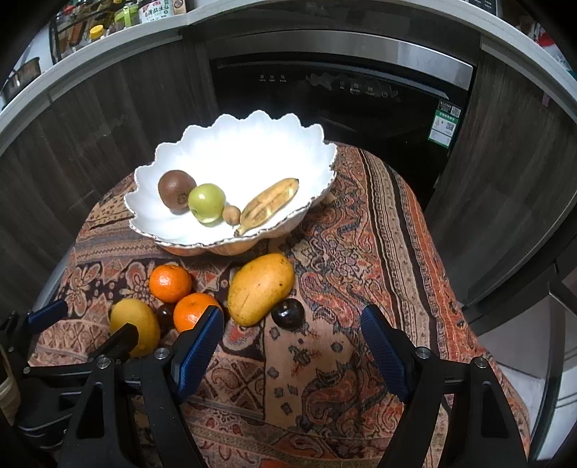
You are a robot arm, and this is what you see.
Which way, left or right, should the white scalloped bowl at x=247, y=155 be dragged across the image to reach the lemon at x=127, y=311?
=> left
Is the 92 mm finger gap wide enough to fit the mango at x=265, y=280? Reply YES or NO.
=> YES
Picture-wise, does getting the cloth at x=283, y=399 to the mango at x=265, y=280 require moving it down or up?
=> up
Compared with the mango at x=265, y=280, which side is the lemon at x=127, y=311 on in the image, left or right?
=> left
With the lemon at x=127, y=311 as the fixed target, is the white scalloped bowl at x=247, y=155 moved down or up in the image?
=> down
